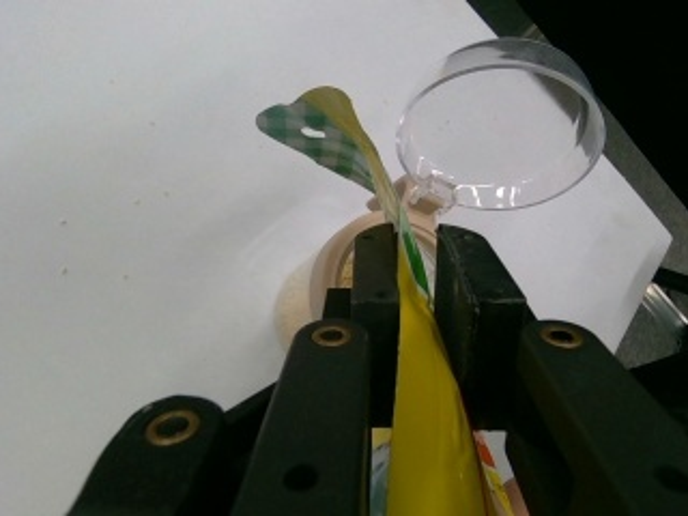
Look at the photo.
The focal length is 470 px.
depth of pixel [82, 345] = 0.247 meters
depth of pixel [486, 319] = 0.079 meters
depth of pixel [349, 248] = 0.210 meters
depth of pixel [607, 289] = 0.386 meters
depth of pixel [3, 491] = 0.222 meters
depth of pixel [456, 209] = 0.351 meters
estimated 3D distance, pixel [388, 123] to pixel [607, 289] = 0.234 meters
